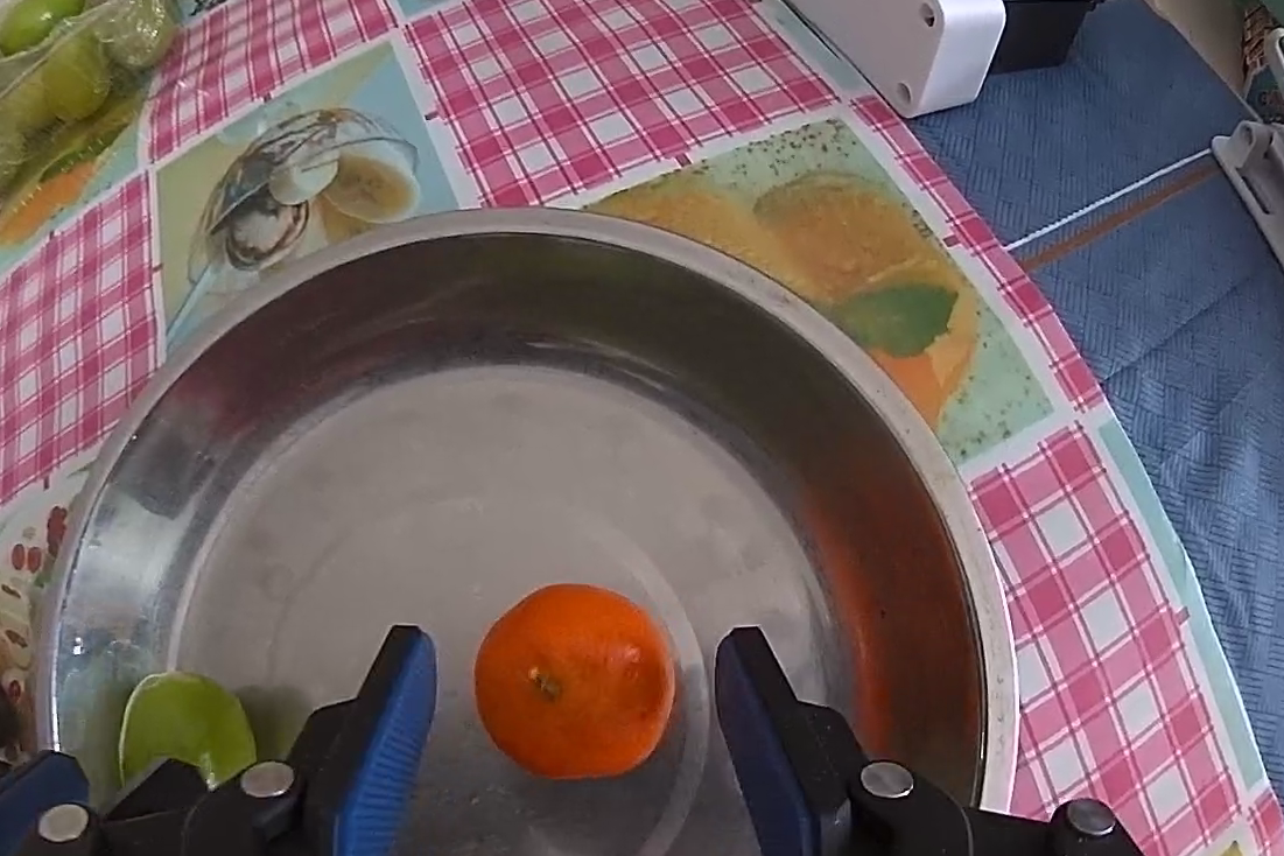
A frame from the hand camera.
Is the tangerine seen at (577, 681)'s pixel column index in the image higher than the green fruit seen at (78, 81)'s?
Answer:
yes
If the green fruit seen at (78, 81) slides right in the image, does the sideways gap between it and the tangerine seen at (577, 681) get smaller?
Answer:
yes
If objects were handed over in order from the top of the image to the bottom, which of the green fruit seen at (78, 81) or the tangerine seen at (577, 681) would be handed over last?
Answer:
the tangerine
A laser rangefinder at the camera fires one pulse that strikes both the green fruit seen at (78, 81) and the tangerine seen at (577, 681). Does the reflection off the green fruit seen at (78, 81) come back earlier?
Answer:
no
